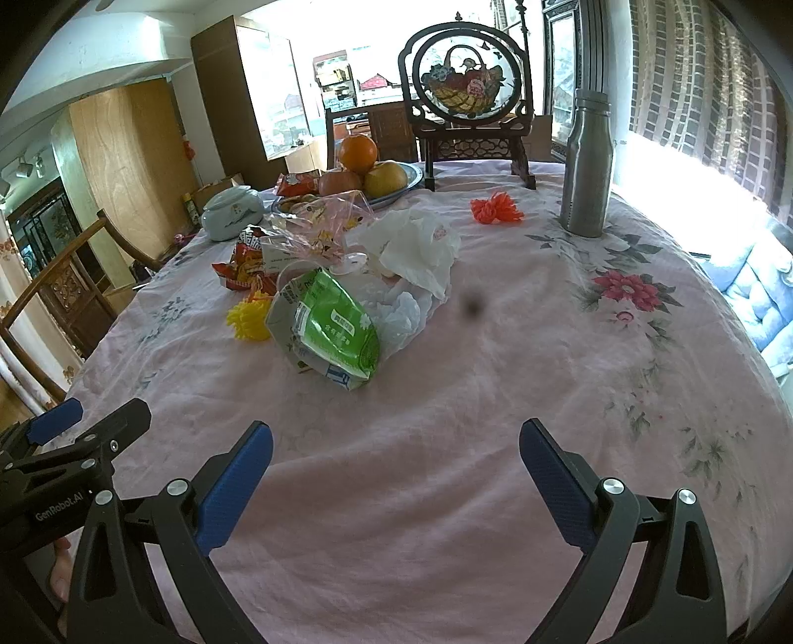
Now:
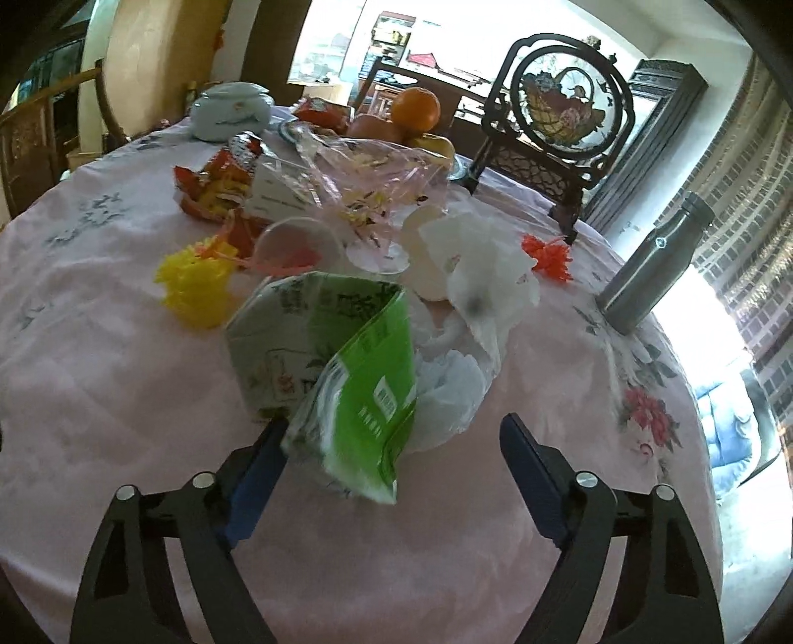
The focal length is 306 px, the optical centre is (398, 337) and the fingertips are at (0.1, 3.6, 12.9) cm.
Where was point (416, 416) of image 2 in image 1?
[378, 335]
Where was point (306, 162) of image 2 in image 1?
[283, 232]
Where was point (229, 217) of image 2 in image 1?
[257, 279]
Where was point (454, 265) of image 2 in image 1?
[384, 248]
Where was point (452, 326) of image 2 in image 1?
[399, 283]
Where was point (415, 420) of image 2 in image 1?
[379, 338]
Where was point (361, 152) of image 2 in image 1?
[316, 209]
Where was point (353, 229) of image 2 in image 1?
[322, 256]
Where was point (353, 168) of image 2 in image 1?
[311, 222]
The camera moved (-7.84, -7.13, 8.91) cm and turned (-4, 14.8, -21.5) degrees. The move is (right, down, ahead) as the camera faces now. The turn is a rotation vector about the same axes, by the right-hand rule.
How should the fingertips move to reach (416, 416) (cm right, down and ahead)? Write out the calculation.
Match in image 1: (378, 335)
Lens distortion: small
Corrected for the turn = (378, 335) rotated by (4, -14.8, 21.5) degrees = (303, 290)
Parallax in y = 290 - 416 = -126 px
Pixels from centre = 290 - 337 = -47 px
Depth = (focal length · move down - pixels from centre · move ahead) / parallax = (306 · (-7.13) - (-47) · 8.91) / (-126) = (-2181.78 - (-418.77)) / (-126) = -1763.01 / (-126) = 14.0 cm
Right of the camera = (x - centre x) · depth / focal length = (416 - 398) · 14.0 / 306 = 0.8 cm
Down from the camera = (y - centre y) · depth / focal length = (416 - 337) · 14.0 / 306 = 3.6 cm
Offset = (right, down, depth) - fingertips = (0.8, 3.6, 14.0) - (0.1, 3.6, 12.9) = (0.7, 0.0, 1.1) cm
Between the fingers? maybe
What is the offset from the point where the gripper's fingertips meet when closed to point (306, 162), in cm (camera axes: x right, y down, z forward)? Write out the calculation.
Match in image 1: (283, 232)
Lens distortion: large, but it has little effect on this depth
Corrected for the turn = (283, 232) rotated by (4, -14.8, 21.5) degrees = (239, 135)
Parallax in x = 239 - 306 = -67 px
Pixels from centre = 239 - 398 = -159 px
Depth = (focal length · move right - pixels from centre · move ahead) / parallax = (306 · (-7.84) - (-159) · 8.91) / (-67) = (-2399.04 - (-1416.69)) / (-67) = -982.35 / (-67) = 14.7 cm
Right of the camera ≈ -5.2 cm
Down from the camera ≈ -10.0 cm
Offset = (right, down, depth) - fingertips = (-5.2, -10.0, 14.7) - (0.1, 3.6, 12.9) = (-5.3, -13.6, 1.8) cm
Between the fingers? no
